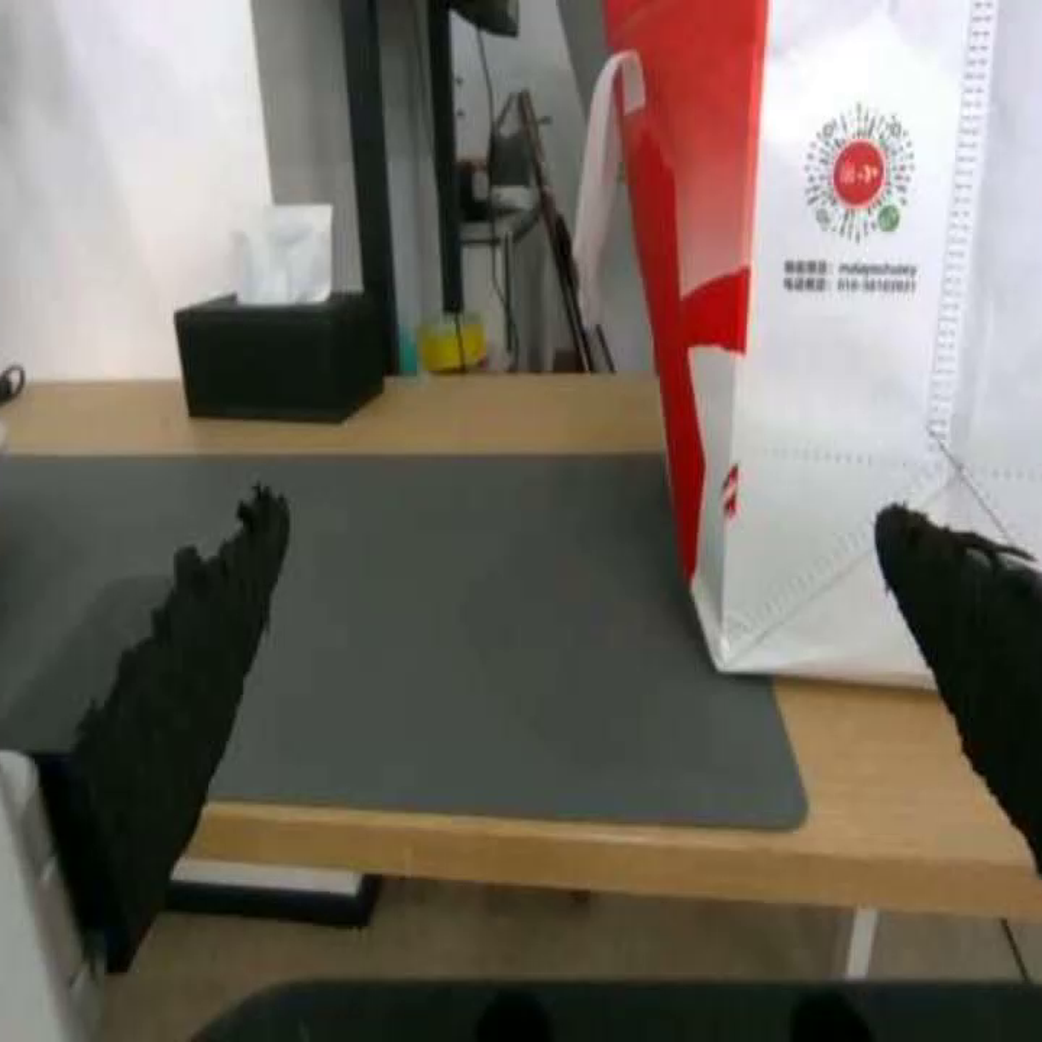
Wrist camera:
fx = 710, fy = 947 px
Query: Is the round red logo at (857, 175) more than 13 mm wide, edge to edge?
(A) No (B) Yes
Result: (B)
